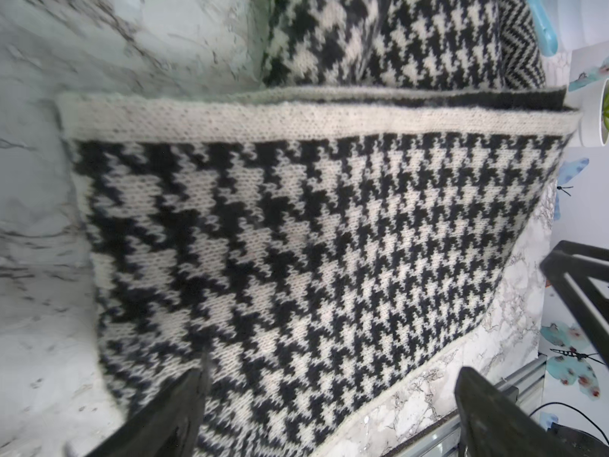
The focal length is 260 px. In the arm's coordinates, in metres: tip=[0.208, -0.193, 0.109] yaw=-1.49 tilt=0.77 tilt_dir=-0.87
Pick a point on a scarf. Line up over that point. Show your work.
Scarf: at (312, 237)
Spot straight below the gripper: (257, 323)
Offset right in the image ~ 0.028 m
Offset up in the image ~ 0.045 m
Image right, in the arm's axes = (cos(yaw), sin(yaw)) = (cos(-1.49), sin(-1.49)) = (0.081, -0.997)
Image up, in the arm's axes = (-sin(yaw), cos(yaw)) = (0.997, 0.081)
Move = offset right * image right + offset up * image up = 0.028 * (0.081, -0.997) + 0.045 * (0.997, 0.081) = (0.047, -0.024) m
New position = tip + move = (0.208, -0.193) + (0.047, -0.024) = (0.255, -0.217) m
Distance to move = sqrt(0.047**2 + (-0.024)**2) = 0.053 m
Already lined up (within 0.02 m)? 0.053 >= 0.02, so no
